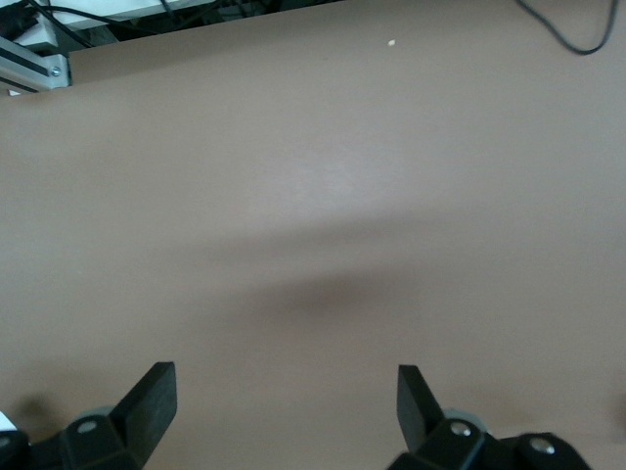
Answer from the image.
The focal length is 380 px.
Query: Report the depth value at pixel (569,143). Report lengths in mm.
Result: I'd say 453 mm.
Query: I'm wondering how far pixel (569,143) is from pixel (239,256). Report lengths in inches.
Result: It comes to 16.8 in.
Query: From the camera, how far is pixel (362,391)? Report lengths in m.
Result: Around 0.490 m.
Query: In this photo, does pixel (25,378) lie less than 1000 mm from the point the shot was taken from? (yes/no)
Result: Yes
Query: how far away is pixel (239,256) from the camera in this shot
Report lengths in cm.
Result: 48.0 cm, roughly.
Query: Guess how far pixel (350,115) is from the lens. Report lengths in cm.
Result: I'd estimate 45.9 cm.
